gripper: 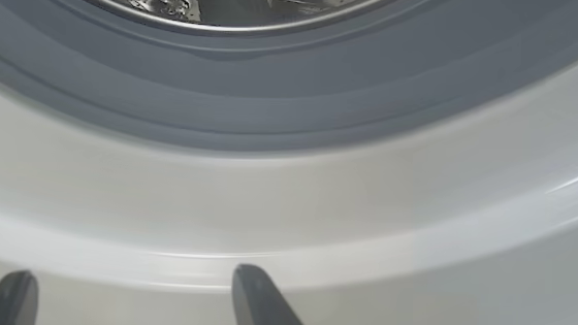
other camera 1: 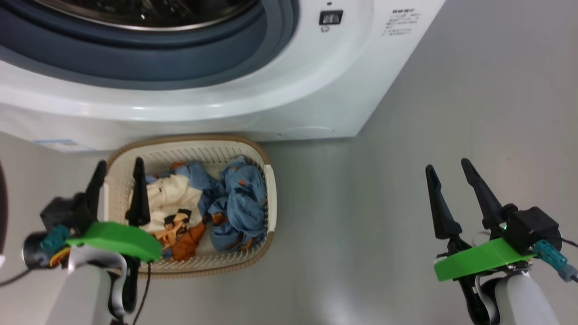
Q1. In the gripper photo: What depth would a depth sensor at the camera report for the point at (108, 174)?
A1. The point at (108, 174) sits 20.4 centimeters from the camera.

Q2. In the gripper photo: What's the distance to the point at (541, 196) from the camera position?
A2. The z-distance from the camera to the point at (541, 196) is 26.1 centimeters.

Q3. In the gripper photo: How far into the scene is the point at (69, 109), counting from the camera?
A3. From where the picture was taken, the point at (69, 109) is about 17.6 centimeters away.

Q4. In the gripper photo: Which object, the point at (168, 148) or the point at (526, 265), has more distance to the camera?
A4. Between the point at (168, 148) and the point at (526, 265), the more distant from the lens is the point at (526, 265).

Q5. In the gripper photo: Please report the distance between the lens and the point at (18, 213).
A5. From where the picture was taken, the point at (18, 213) is about 20.5 centimeters away.

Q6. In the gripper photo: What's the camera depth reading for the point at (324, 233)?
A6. The z-distance from the camera to the point at (324, 233) is 26.1 centimeters.

